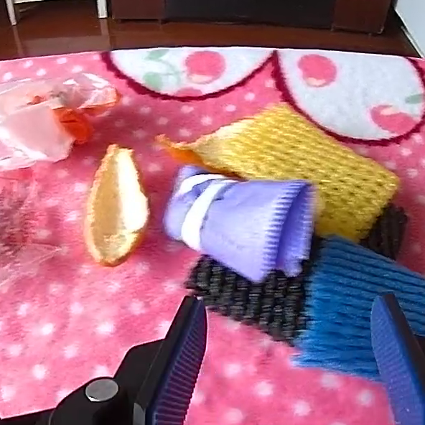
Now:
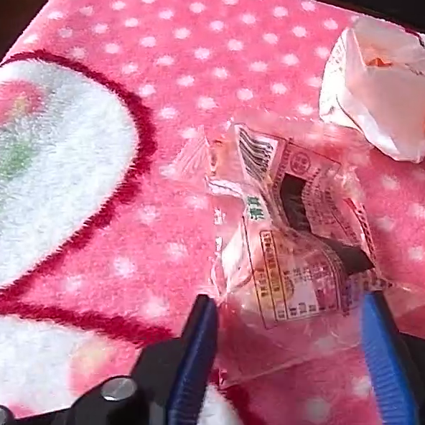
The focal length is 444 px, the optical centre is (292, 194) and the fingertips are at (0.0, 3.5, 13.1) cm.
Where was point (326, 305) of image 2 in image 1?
out of view
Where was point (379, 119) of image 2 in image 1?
[28, 142]
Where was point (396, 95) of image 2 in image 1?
[27, 119]
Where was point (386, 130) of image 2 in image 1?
[36, 146]
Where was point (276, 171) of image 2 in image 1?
out of view
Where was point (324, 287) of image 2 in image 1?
out of view
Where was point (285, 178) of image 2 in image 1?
out of view
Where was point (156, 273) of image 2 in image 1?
out of view
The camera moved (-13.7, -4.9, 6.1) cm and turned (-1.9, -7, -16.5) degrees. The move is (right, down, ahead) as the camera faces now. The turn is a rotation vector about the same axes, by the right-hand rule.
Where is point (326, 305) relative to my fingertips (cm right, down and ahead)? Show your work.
Match in image 1: out of view, so can't triangulate
Estimated depth ~ 13.7 cm
Right of the camera = (x - centre x) * depth / focal length = (326 - 292) * 13.7 / 444 = 1.0 cm
Down from the camera = (y - centre y) * depth / focal length = (305 - 194) * 13.7 / 444 = 3.4 cm
Offset = (right, down, depth) - fingertips = (1.0, 3.4, 13.7) - (0.0, 3.5, 13.1) = (1.0, -0.1, 0.6) cm
Between the fingers? maybe
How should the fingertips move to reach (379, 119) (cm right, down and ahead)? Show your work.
Match in image 1: (28, 142)
Lens distortion: too large to triangulate
Estimated depth ~ 15.9 cm
Right of the camera = (x - centre x) * depth / focal length = (379 - 292) * 15.9 / 444 = 3.1 cm
Down from the camera = (y - centre y) * depth / focal length = (119 - 194) * 15.9 / 444 = -2.7 cm
Offset = (right, down, depth) - fingertips = (3.1, -2.7, 15.9) - (0.0, 3.5, 13.1) = (3.1, -6.2, 2.8) cm
Between the fingers? no
